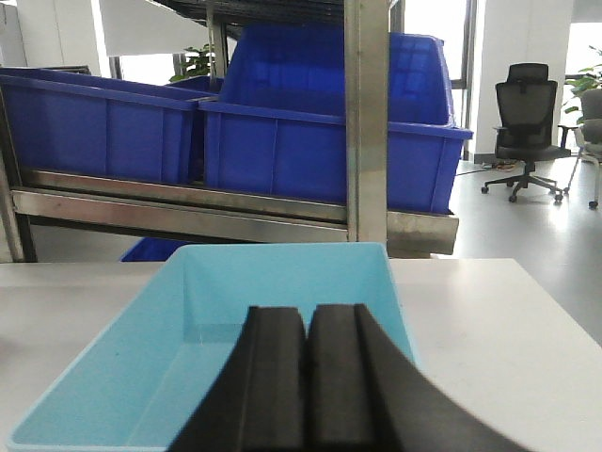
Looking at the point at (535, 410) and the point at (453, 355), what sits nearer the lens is the point at (535, 410).
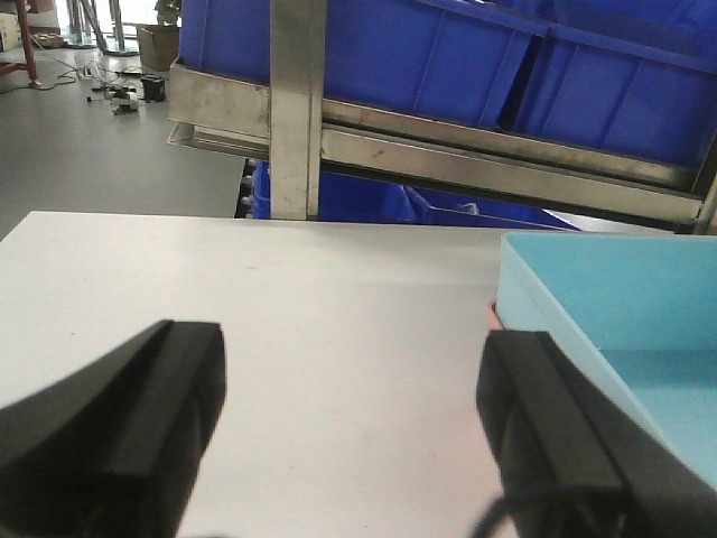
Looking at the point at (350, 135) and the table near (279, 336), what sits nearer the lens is the table near (279, 336).
